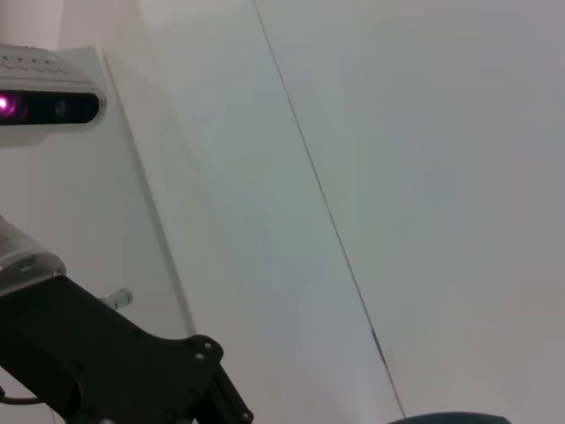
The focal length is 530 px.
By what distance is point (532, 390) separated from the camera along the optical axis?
49.1 cm

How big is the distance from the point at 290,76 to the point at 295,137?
7.5 cm

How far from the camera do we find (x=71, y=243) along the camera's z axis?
1.298 meters

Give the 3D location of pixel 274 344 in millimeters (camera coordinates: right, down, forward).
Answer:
(-24, 219, 895)

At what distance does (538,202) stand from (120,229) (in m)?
1.090

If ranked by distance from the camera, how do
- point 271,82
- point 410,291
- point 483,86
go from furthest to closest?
point 271,82 > point 410,291 > point 483,86

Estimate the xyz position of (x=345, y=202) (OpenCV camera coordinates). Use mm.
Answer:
(67, -13, 626)

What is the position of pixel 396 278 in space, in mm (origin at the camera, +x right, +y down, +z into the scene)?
(119, 71, 590)

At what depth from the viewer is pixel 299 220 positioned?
0.720 m

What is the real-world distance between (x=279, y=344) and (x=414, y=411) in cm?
28.8

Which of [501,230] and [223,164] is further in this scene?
[223,164]

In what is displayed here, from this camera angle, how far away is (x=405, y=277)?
1.898 feet

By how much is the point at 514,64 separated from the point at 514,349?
0.253 metres

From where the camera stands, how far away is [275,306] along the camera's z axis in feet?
2.785

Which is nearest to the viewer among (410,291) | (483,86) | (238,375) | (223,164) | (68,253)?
(483,86)

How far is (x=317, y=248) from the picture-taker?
0.703 metres

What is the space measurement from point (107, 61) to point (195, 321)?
0.654m

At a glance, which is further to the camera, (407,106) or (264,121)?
(264,121)

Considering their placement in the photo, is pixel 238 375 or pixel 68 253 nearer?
pixel 238 375

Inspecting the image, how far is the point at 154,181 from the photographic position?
1.206m

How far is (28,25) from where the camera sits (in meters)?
2.141

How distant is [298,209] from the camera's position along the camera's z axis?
28.16 inches

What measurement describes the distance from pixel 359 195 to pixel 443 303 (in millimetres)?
147
